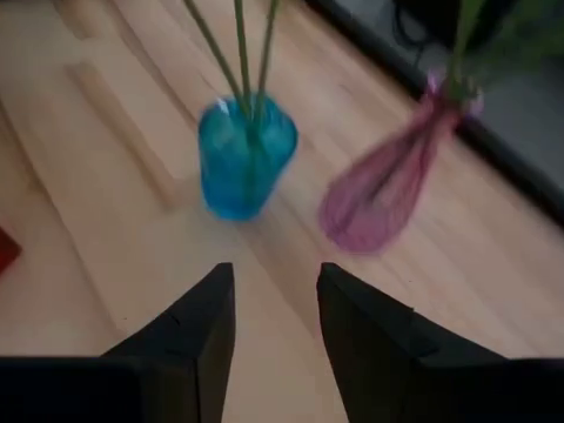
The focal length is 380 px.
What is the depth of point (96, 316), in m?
0.260
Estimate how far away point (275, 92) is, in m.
0.408
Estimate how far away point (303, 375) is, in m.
0.259
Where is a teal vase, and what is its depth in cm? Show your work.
Location: (246, 152)
Opposite edges: (200, 158), (290, 158)
Span in the image = 290 - 200 = 90 px
Actual span ≈ 6.3 cm
Depth = focal length · actual span / span in the image = 380 · 6.3 / 90 = 26.6 cm
